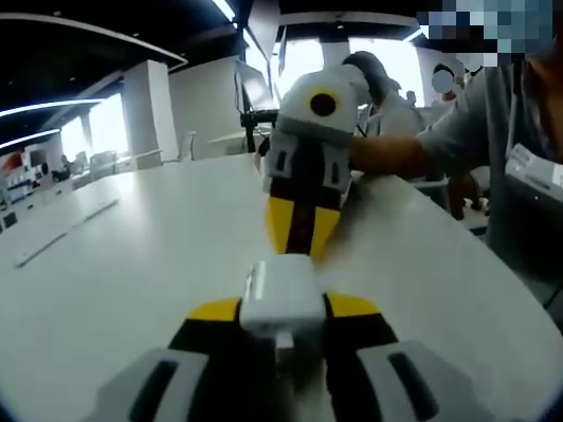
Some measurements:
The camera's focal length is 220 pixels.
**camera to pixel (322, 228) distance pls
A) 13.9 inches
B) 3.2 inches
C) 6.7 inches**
C)

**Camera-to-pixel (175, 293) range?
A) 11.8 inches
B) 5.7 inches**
B)

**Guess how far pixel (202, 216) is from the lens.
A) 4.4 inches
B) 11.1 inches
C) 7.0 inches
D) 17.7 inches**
B)

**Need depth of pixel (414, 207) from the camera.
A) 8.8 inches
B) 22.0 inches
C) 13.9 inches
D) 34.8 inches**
A)

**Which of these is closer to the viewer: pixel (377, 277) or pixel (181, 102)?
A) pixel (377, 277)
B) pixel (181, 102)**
A)

